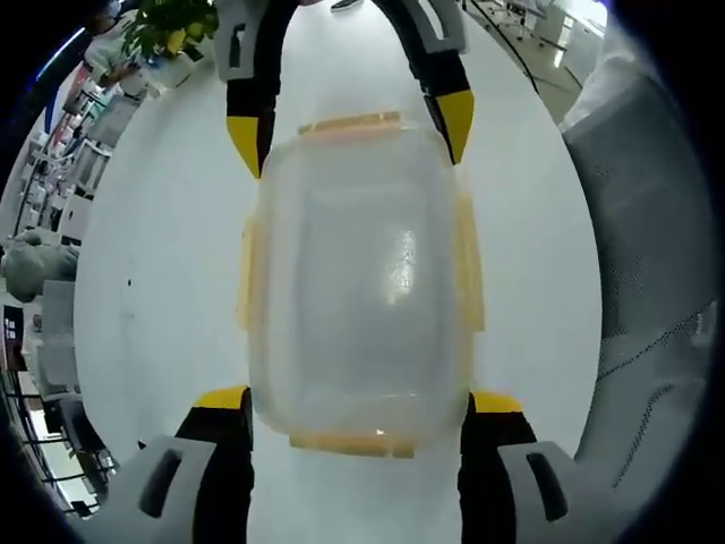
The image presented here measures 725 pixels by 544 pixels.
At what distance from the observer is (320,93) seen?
21.9cm

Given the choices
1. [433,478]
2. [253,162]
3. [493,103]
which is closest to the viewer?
[253,162]

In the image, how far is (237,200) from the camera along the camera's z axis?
0.696 feet

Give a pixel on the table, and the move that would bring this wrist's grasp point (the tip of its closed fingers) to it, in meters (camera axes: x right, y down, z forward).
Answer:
(159, 283), offset (-0.251, -0.045, 0.100)

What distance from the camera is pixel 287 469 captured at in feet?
0.53

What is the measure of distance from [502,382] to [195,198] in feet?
1.19

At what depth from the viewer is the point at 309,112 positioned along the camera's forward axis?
0.706 feet

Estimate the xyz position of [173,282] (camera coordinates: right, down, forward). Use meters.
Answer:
(-0.216, 0.003, 0.217)

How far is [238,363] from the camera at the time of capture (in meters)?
0.19

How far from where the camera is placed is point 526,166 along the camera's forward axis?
0.16m

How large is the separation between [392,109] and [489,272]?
0.599 ft

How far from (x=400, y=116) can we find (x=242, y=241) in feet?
0.64

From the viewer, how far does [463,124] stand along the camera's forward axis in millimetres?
95

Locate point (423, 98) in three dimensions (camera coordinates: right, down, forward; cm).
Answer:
(6.7, -19.2, 19.4)

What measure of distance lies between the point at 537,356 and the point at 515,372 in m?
0.02

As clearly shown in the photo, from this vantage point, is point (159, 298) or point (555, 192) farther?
point (159, 298)

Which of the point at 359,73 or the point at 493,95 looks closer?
the point at 493,95

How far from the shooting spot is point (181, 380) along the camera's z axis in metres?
0.20
